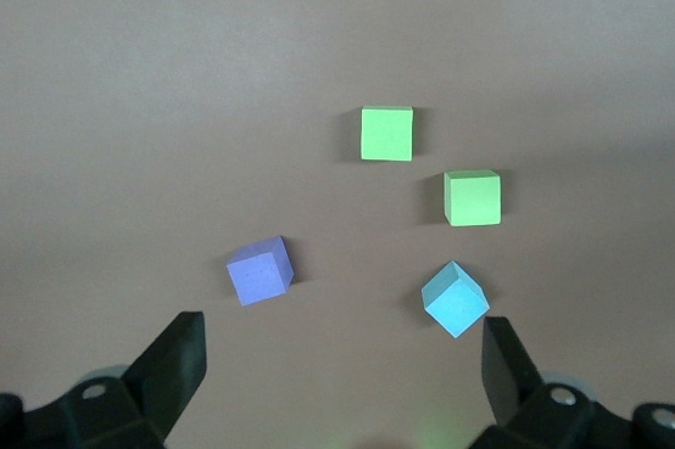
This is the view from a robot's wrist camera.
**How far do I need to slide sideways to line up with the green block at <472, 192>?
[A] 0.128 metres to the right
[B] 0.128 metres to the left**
[A] 0.128 metres to the right

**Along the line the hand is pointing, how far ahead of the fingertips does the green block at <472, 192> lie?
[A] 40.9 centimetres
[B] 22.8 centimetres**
[A] 40.9 centimetres

